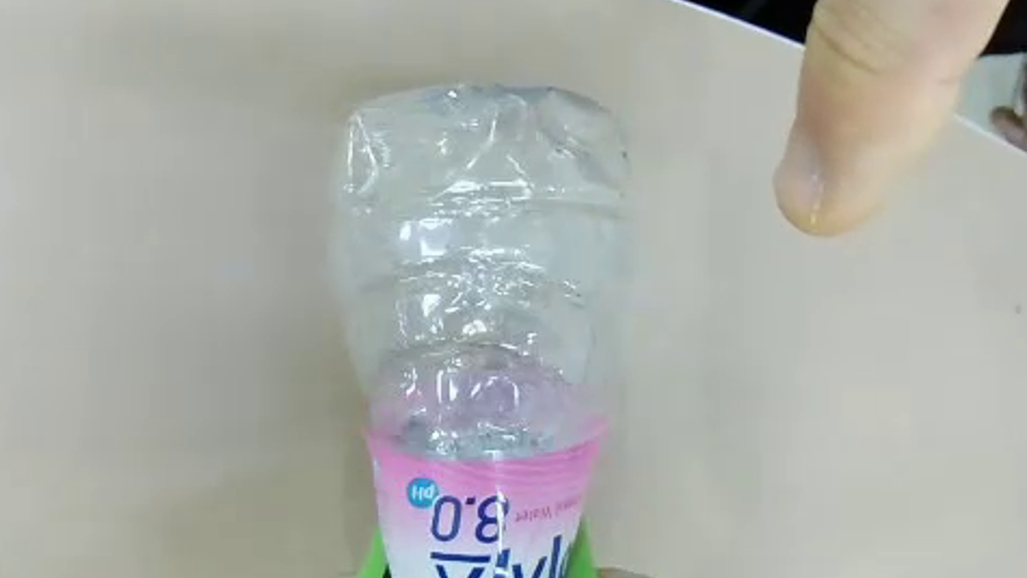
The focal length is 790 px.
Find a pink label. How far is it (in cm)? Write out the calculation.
Pixel: (476, 531)
Edge pixels: (385, 547), (569, 547)
Size in the image = 569 - 385 = 184 px
Real size ≈ 2.8 cm
Depth = focal length × real size / size in the image = 790 × 2.8 / 184 = 12.0 cm
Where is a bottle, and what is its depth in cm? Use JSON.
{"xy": [481, 228], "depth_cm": 11.5}
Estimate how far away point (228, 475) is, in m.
0.17
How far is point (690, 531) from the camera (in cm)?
18.2
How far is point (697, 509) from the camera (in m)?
0.18
